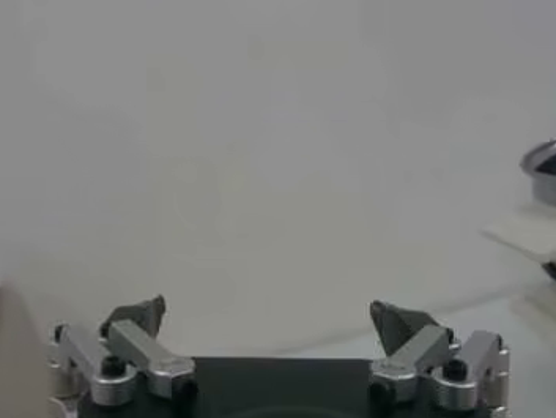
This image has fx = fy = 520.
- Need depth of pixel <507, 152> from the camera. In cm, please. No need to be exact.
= 67
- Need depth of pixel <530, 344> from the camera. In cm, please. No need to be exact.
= 56
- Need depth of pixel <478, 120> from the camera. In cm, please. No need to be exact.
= 66
